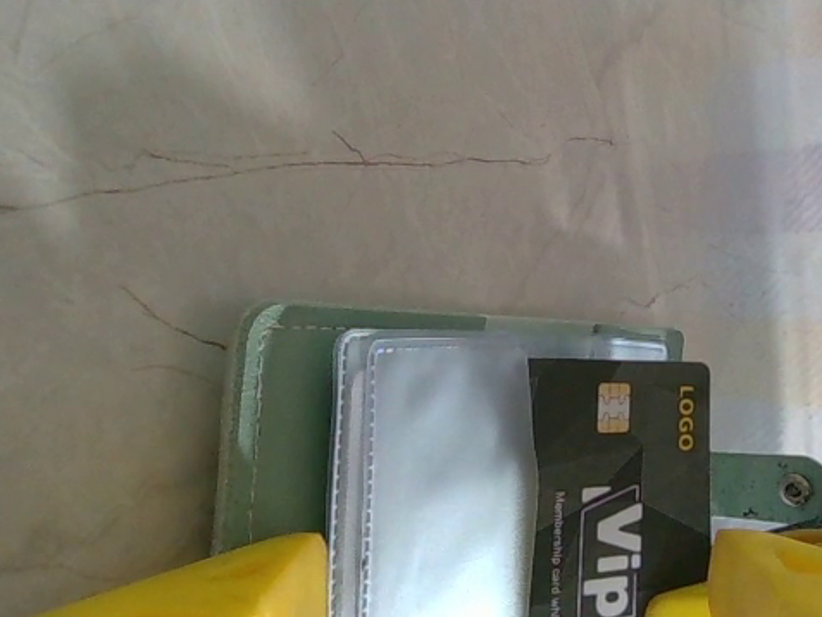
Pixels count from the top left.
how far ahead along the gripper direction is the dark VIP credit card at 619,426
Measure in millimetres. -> ~54 mm.
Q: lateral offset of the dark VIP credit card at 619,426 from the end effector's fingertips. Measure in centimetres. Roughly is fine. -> 2 cm to the right.
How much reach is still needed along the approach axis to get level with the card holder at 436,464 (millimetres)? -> ~21 mm.
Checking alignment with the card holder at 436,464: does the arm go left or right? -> Left.
